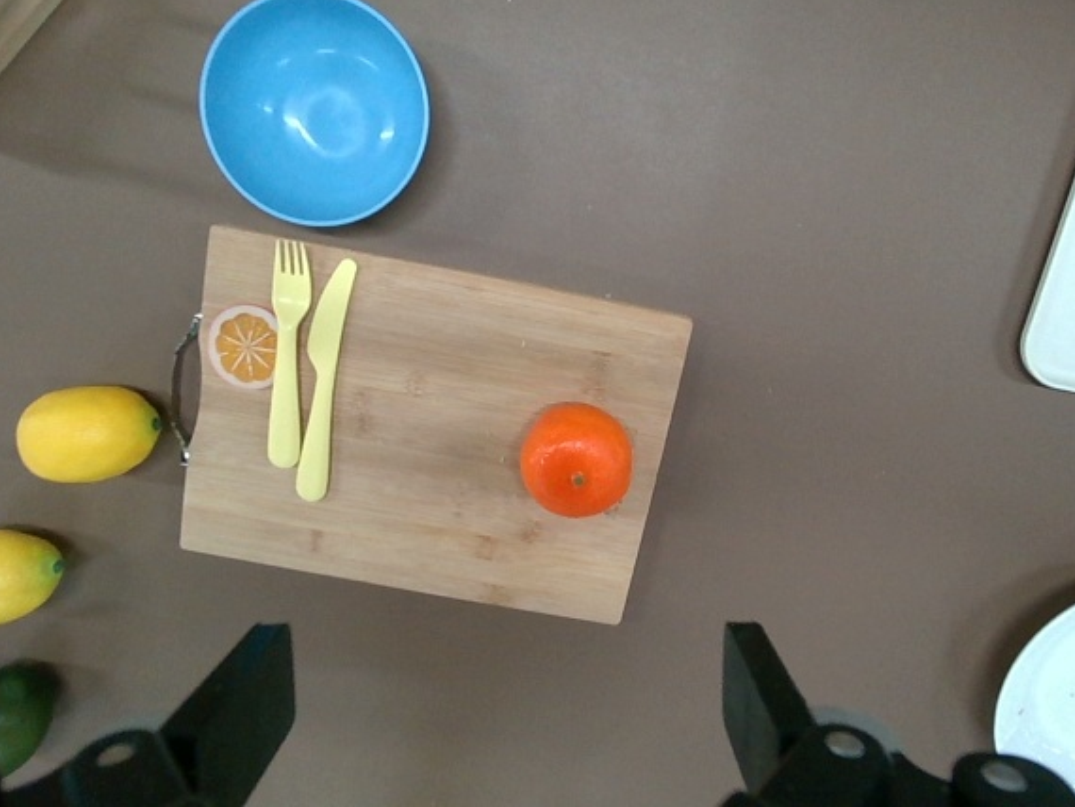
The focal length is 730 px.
Operator: How wide is the orange at (578, 453) from the gripper's point of view (centimeters)?
Robot: 7.2
Operator: what is distance of the orange at (578, 453) to the camera
Measure in centimeters.
Robot: 46.2
